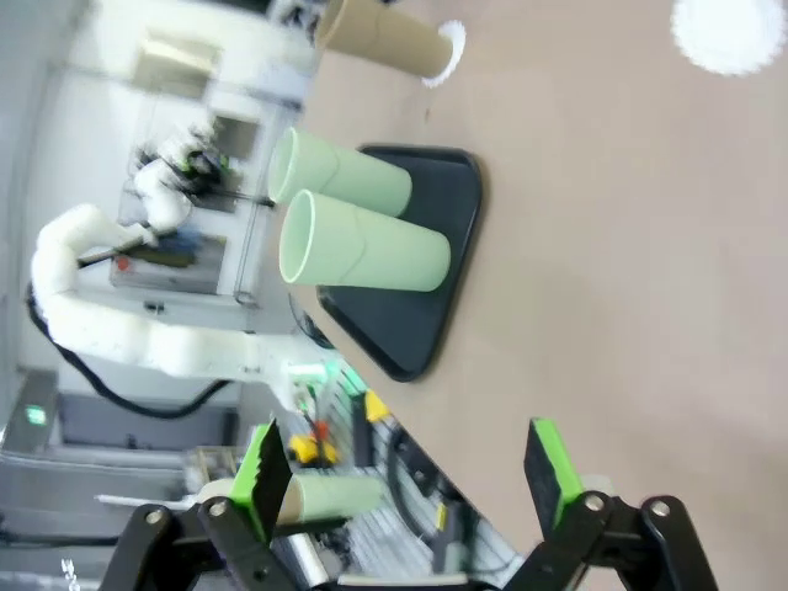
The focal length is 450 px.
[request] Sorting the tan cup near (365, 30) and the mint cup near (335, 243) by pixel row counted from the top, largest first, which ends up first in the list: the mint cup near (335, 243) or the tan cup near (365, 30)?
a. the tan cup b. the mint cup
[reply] b
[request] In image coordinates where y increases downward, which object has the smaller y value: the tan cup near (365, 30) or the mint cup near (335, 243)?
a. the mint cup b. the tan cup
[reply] b
